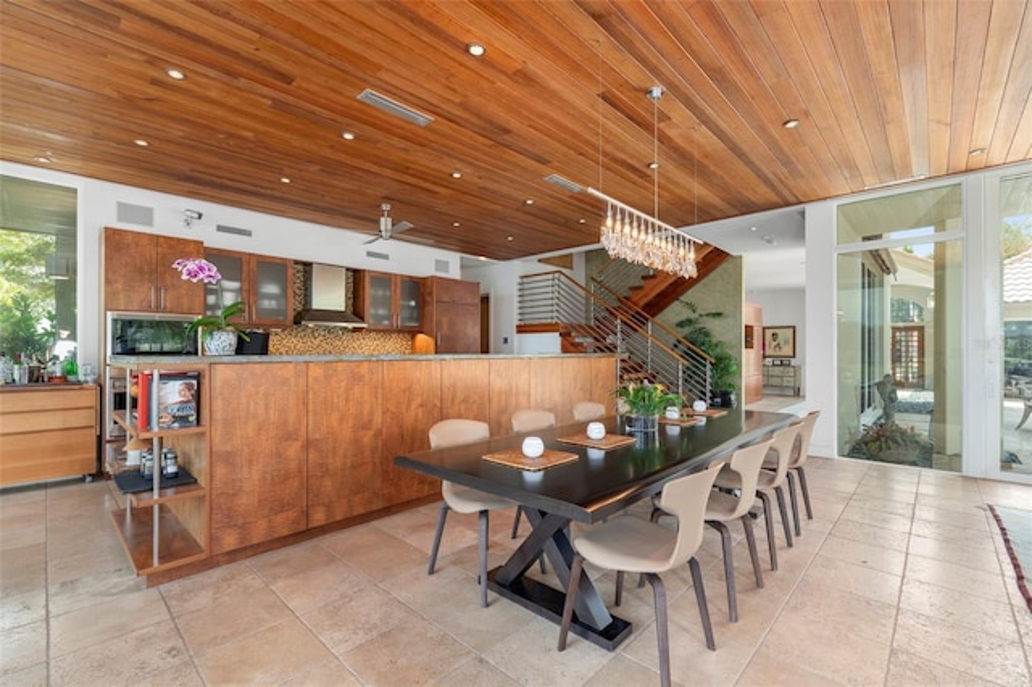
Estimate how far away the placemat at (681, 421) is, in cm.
344.5
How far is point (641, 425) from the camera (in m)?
2.969
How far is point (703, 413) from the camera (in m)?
3.895
